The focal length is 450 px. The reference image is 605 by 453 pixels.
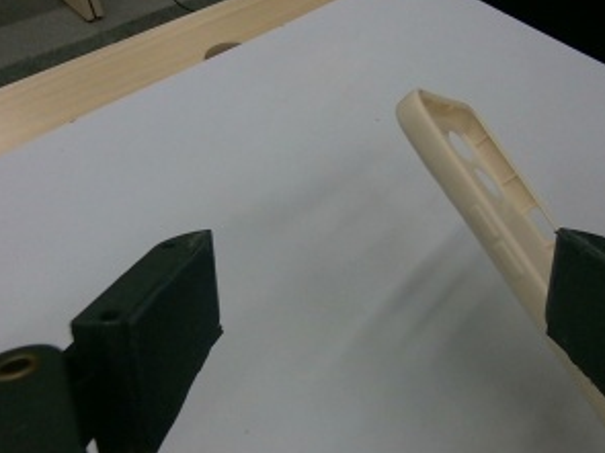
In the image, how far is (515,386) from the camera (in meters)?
0.23

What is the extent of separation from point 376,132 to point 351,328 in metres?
0.16

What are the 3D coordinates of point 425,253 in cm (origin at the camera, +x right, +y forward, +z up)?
(7.8, 27.6, -1.7)

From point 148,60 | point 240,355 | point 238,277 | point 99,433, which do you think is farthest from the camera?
point 148,60

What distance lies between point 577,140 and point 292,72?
0.24m

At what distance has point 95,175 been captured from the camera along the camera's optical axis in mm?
308

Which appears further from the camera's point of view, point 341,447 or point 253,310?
point 253,310

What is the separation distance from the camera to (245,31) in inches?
17.56

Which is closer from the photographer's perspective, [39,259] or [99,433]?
[99,433]

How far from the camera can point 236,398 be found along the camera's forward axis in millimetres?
226

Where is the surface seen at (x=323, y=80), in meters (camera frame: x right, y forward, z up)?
(0.018, 0.373, 0.122)

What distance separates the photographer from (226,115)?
345 millimetres

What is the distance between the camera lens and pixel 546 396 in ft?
0.74

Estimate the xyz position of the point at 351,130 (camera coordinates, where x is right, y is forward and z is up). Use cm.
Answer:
(3.8, 34.0, 7.4)

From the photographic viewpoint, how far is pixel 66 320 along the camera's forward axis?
0.25m

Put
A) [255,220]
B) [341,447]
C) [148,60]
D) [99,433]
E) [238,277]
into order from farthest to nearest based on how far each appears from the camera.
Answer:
1. [148,60]
2. [255,220]
3. [238,277]
4. [341,447]
5. [99,433]

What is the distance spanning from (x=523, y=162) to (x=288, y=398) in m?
0.24

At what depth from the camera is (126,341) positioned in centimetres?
6.8

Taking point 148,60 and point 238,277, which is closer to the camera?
point 238,277

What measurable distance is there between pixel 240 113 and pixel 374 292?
17.6cm

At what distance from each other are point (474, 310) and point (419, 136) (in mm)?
139

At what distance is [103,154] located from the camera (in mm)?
319

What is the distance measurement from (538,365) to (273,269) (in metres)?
0.16
